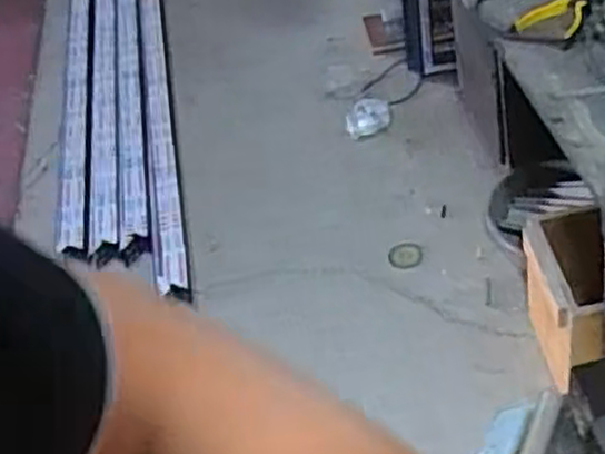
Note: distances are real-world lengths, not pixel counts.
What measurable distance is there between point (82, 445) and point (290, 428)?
69 mm

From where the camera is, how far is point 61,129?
9.023ft

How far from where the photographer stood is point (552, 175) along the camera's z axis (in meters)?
2.001

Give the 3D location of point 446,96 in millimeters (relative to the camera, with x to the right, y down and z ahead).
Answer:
(404, -367, 2404)

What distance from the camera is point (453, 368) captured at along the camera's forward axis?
1.870 metres

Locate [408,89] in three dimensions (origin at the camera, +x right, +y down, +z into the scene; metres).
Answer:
(0.338, -0.437, 2.736)

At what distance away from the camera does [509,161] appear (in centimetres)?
203.0

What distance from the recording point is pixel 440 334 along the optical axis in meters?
1.906

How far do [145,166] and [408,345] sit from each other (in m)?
0.964

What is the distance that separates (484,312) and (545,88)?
0.855m

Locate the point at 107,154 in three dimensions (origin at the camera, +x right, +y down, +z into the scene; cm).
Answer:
(-53.5, -20.9, 254.5)

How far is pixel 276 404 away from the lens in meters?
0.322

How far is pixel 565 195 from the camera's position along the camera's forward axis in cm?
196.2

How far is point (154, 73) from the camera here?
2.646 m

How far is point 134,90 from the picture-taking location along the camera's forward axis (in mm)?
2657
